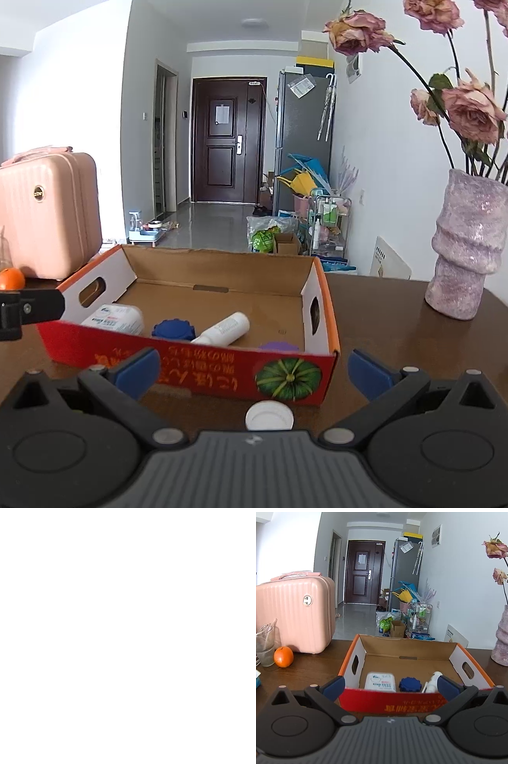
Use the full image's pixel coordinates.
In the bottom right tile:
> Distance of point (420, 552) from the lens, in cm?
243.7cm.
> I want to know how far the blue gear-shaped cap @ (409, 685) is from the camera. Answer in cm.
31.7cm.
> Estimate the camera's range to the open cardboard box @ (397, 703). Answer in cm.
23.6cm.
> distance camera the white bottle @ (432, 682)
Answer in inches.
12.2in.
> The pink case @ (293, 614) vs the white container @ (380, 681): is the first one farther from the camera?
Yes.
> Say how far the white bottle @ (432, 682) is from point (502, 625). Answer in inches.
15.7in.
